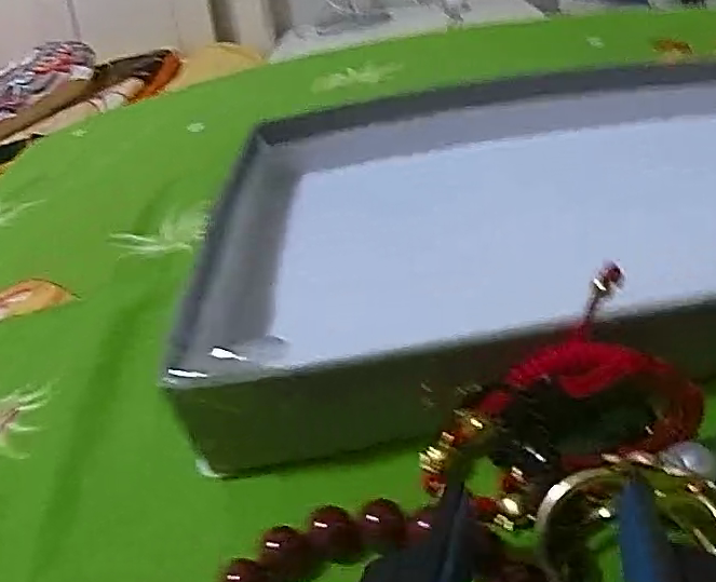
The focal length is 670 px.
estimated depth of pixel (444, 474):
0.149 meters
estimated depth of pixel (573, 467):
0.140 meters
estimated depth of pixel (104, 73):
1.198 meters
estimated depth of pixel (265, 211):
0.278 meters
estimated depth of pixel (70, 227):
0.340 meters
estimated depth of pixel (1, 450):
0.205 meters
